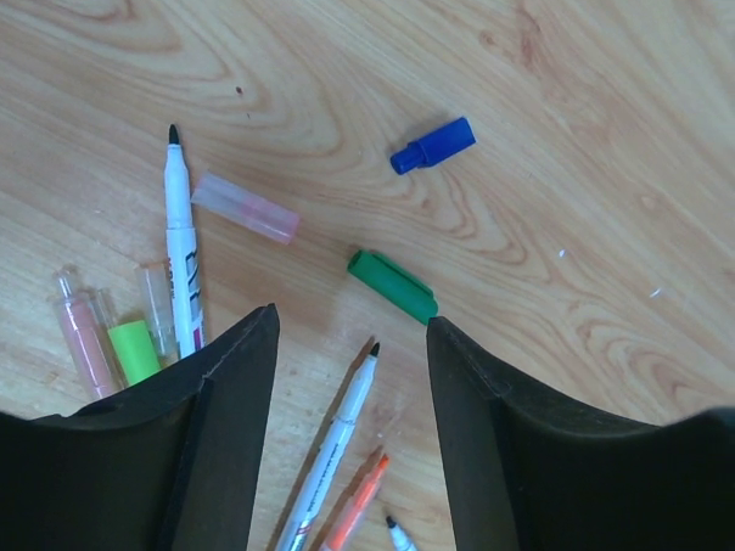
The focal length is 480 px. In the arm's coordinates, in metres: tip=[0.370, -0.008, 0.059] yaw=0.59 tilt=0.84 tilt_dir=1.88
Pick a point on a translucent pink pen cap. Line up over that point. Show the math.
Translucent pink pen cap: at (222, 197)
Going straight down, the gripper lands at: (319, 299)
Offset right in the image: about -0.039 m
Offset up in the image: about 0.039 m
Image right, in the arm's axes = (cos(yaw), sin(yaw)) = (cos(0.59), sin(0.59)) = (0.831, 0.556)
Image up, in the arm's axes = (-sin(yaw), cos(yaw)) = (-0.556, 0.831)
Move = offset right * image right + offset up * image up = -0.039 * (0.831, 0.556) + 0.039 * (-0.556, 0.831) = (-0.054, 0.011) m
Goal = tip + move = (0.370, -0.008) + (-0.054, 0.011) = (0.316, 0.003) m
Length of the move = sqrt((-0.054)^2 + 0.011^2) = 0.055 m
Lined up before the move (within 0.02 m)? 0.055 >= 0.02, so no
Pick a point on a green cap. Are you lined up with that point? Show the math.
Green cap: at (374, 268)
Going straight down, the gripper lands at: (319, 299)
Offset right in the image: about 0.020 m
Offset up in the image: about 0.013 m
Image right, in the arm's axes = (cos(yaw), sin(yaw)) = (cos(0.59), sin(0.59)) = (0.831, 0.556)
Image up, in the arm's axes = (-sin(yaw), cos(yaw)) = (-0.556, 0.831)
Move = offset right * image right + offset up * image up = 0.020 * (0.831, 0.556) + 0.013 * (-0.556, 0.831) = (0.009, 0.022) m
Goal = tip + move = (0.370, -0.008) + (0.009, 0.022) = (0.379, 0.014) m
Length of the move = sqrt(0.009^2 + 0.022^2) = 0.024 m
Lined up (within 0.02 m)? 0.024 >= 0.02, so no
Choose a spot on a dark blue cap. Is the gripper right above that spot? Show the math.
Dark blue cap: at (433, 149)
Going straight down, the gripper lands at: (319, 299)
Offset right in the image: about 0.041 m
Offset up in the image: about 0.061 m
Image right, in the arm's axes = (cos(yaw), sin(yaw)) = (cos(0.59), sin(0.59)) = (0.831, 0.556)
Image up, in the arm's axes = (-sin(yaw), cos(yaw)) = (-0.556, 0.831)
Move = offset right * image right + offset up * image up = 0.041 * (0.831, 0.556) + 0.061 * (-0.556, 0.831) = (0.000, 0.073) m
Goal = tip + move = (0.370, -0.008) + (0.000, 0.073) = (0.370, 0.065) m
Length of the move = sqrt(0.000^2 + 0.073^2) = 0.073 m
Lined up (within 0.02 m)? 0.073 >= 0.02, so no
